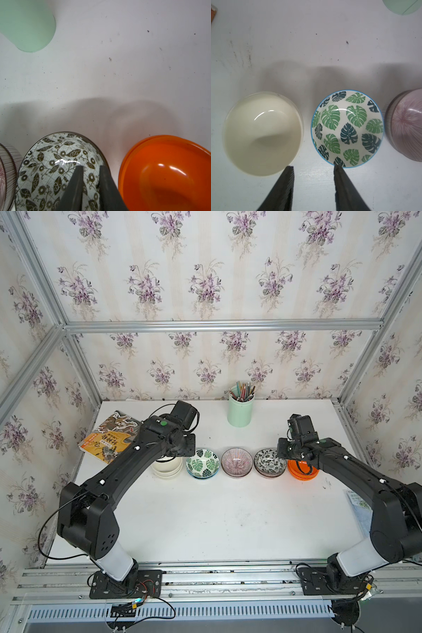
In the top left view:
**How far away along the pointing direction is the orange bowl at column 175, row 173 from the gripper fingertips?
a. 4 millimetres
b. 42 millimetres
c. 20 millimetres
d. 9 millimetres**
b

**If the end effector should aim straight at the orange bowl at column 175, row 173, what in-plane move is needed?
a. 115 millimetres to the right and 60 millimetres up
b. 115 millimetres to the left and 60 millimetres up
c. 115 millimetres to the left and 60 millimetres down
d. 115 millimetres to the right and 60 millimetres down**
d

**does the gripper need to shift left to line up with the floral bowl at column 47, row 170
a. Yes
b. No**
a

**Along the approach direction, how far is the floral bowl at column 47, row 170 past the fingertips?
a. 54 millimetres
b. 81 millimetres**
a

